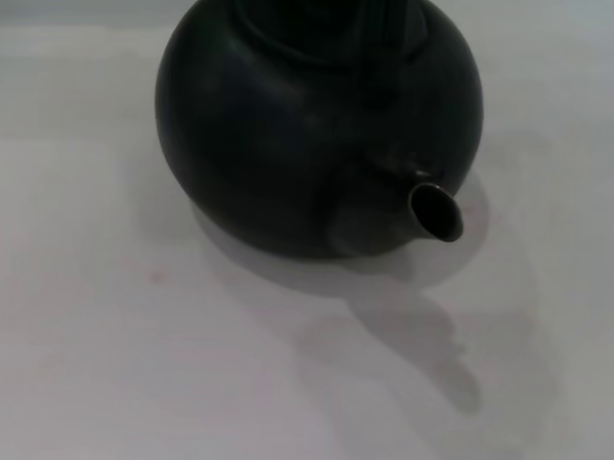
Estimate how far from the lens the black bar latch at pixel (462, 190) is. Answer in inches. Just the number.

No black bar latch visible

Where in the image do you see a teapot, and how far from the camera (in inches)?

(319, 122), 8.3 inches

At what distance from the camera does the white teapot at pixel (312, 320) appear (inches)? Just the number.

No white teapot in this image

